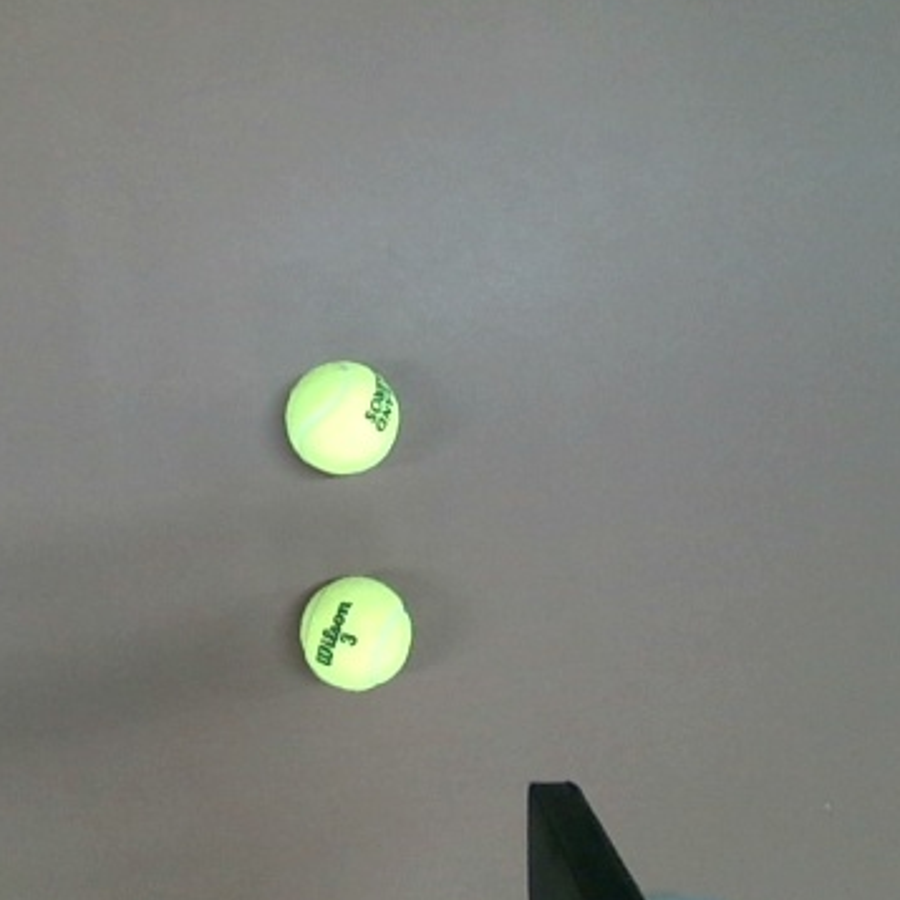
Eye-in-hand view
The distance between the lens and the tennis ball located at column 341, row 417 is 559 millimetres.
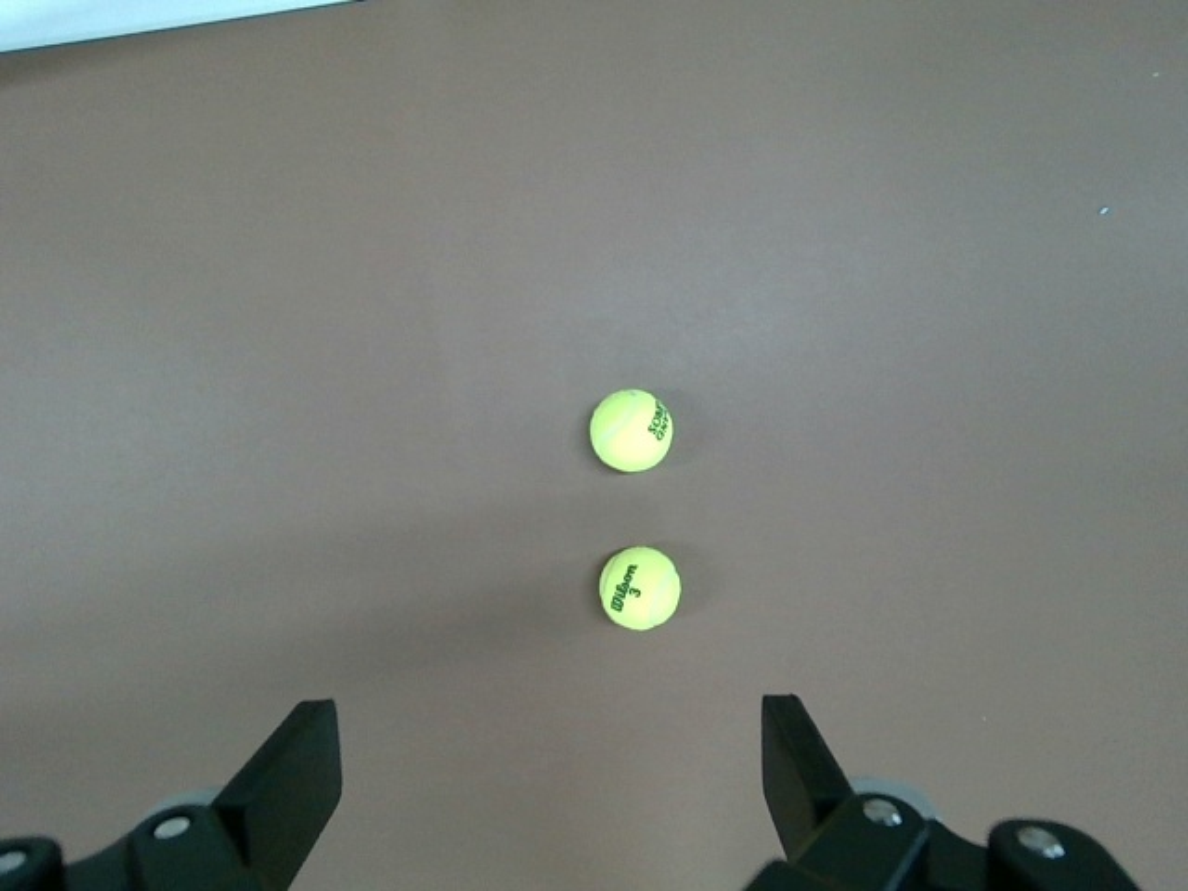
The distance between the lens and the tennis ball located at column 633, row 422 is 565 millimetres.
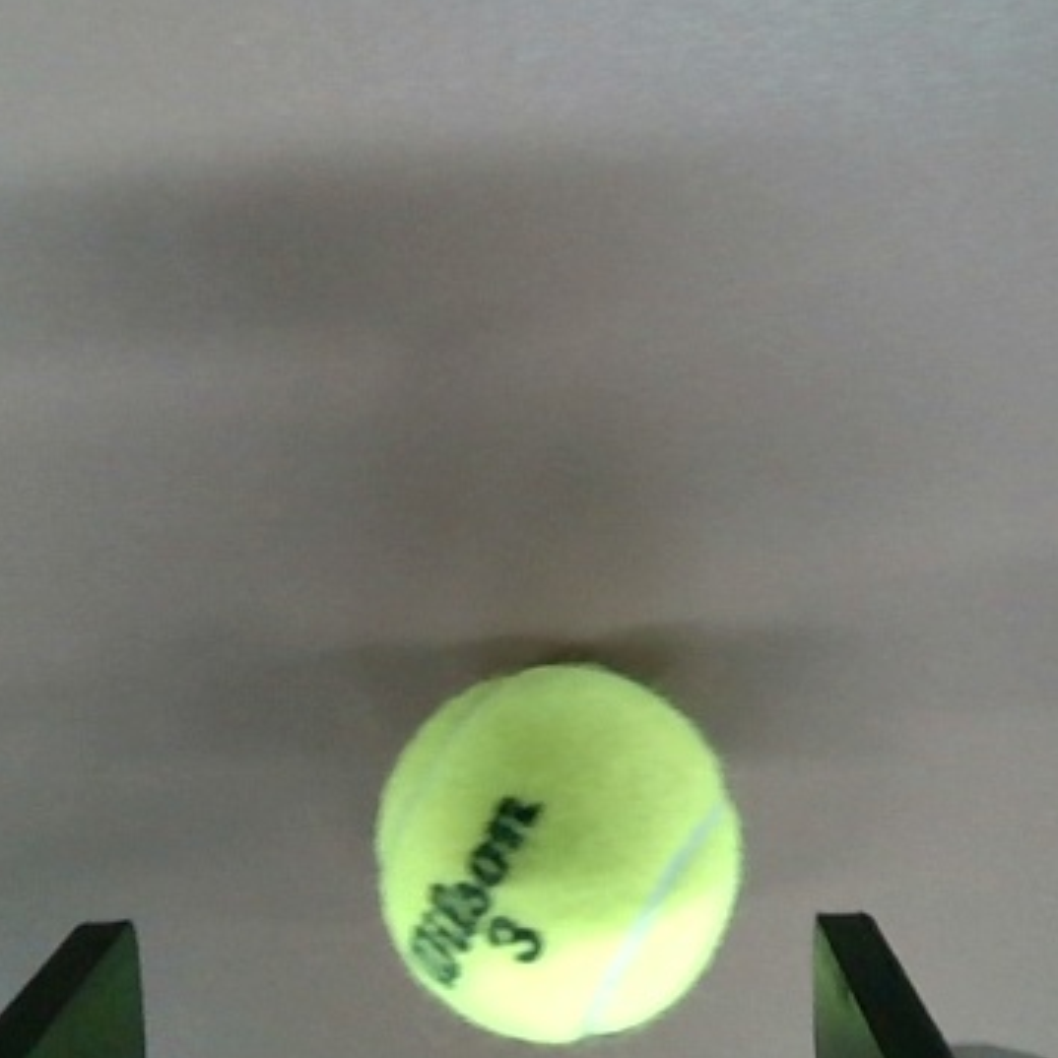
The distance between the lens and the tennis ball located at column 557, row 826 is 188 millimetres.
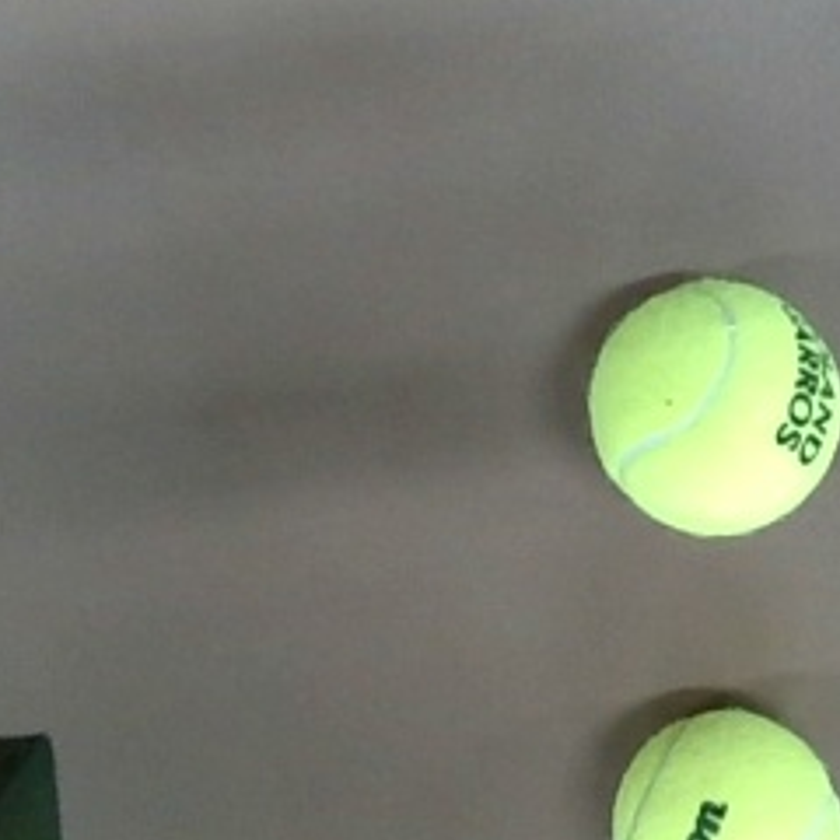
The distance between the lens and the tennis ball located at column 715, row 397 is 337 millimetres.
